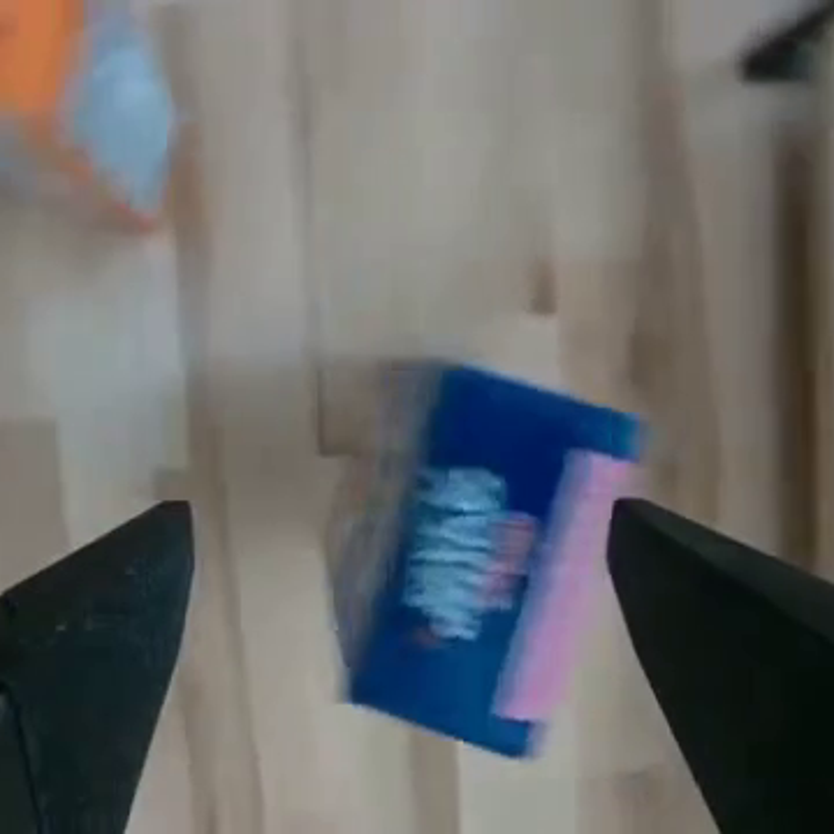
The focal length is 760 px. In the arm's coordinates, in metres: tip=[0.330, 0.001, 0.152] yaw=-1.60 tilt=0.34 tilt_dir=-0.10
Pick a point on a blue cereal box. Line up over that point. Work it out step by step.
Blue cereal box: pixel (480, 557)
Spot straight below the gripper: (393, 508)
Gap right in the image ~ 0.016 m
Gap up in the image ~ -0.009 m
Image right, in the arm's axes = (cos(yaw), sin(yaw)) = (cos(-1.60), sin(-1.60)) = (-0.029, -1.000)
Image up, in the arm's axes = (-sin(yaw), cos(yaw)) = (1.000, -0.029)
Move = gap right * image right + gap up * image up = 0.016 * (-0.029, -1.000) + (-0.009) * (1.000, -0.029) = (-0.009, -0.016) m
Goal = tip + move = (0.330, 0.001) + (-0.009, -0.016) = (0.321, -0.015) m
Distance to move = sqrt((-0.009)**2 + (-0.016)**2) = 0.018 m
Lined up before the move (within 0.02 m)? 0.018 < 0.02, so yes
